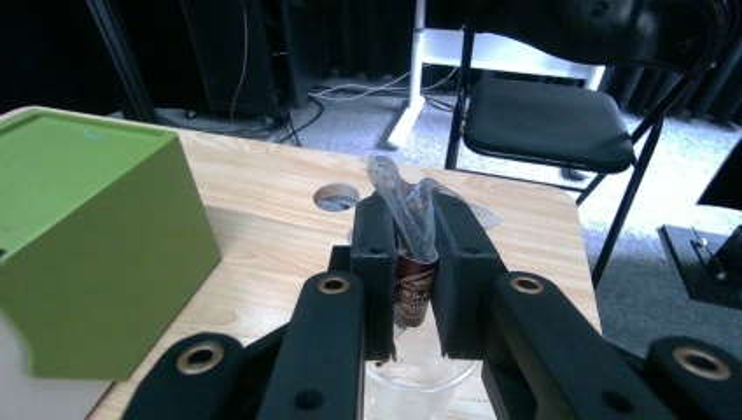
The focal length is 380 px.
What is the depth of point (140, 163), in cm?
23.7
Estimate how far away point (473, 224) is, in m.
0.089
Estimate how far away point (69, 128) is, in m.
0.279
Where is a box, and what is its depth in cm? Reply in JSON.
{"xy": [109, 258], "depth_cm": 22.6}
